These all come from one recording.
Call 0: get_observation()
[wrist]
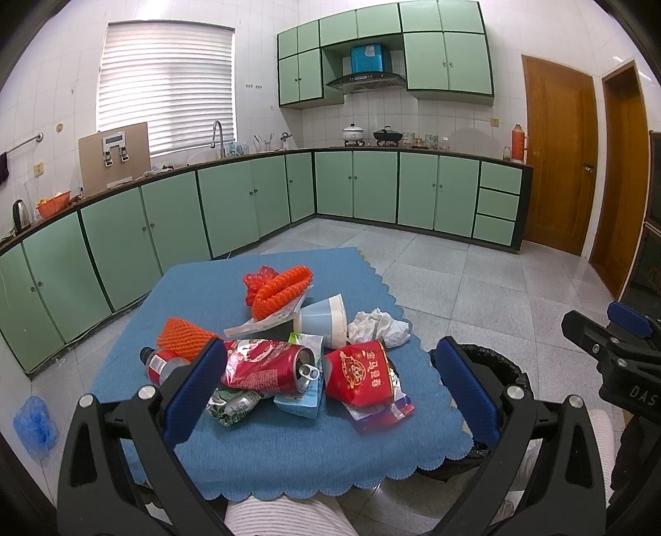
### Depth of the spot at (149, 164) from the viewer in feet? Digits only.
4.2

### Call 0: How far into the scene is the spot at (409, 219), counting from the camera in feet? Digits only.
7.3

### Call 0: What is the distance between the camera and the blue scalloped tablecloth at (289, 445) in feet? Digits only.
0.7

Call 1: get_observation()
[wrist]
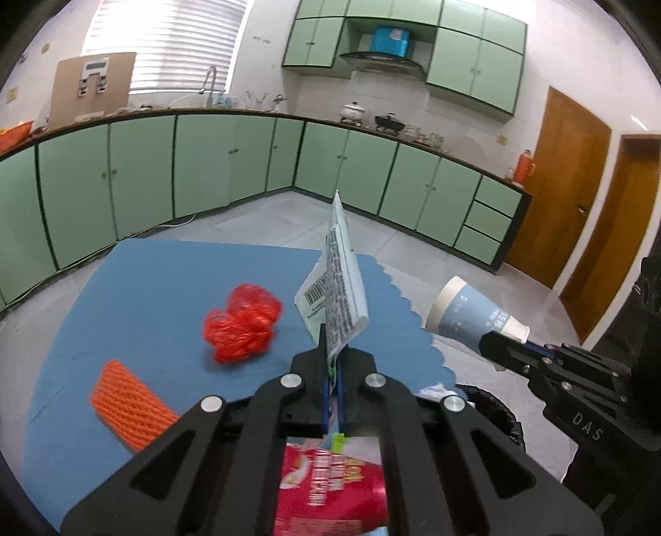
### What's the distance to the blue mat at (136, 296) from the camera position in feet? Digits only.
0.9

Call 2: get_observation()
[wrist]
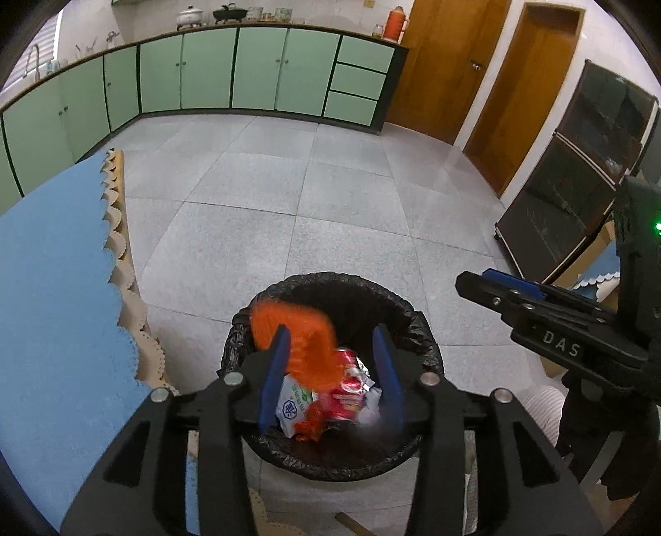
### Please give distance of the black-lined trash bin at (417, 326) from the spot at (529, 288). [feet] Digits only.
0.9

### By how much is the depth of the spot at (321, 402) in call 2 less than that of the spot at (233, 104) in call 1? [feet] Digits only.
4.6

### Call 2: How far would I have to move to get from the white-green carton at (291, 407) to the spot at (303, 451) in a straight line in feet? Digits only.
0.3

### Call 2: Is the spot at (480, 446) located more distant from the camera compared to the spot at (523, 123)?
No.

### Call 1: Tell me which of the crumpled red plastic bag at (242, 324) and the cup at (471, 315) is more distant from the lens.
crumpled red plastic bag

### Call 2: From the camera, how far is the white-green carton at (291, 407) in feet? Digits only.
1.3

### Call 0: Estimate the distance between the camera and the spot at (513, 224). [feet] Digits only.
5.5

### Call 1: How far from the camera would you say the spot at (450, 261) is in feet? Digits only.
6.1

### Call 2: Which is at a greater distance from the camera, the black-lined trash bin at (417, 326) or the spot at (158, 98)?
spot at (158, 98)

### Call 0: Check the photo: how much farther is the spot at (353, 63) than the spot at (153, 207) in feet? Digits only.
2.4

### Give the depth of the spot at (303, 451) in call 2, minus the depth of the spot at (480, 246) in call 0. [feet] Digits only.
-5.3

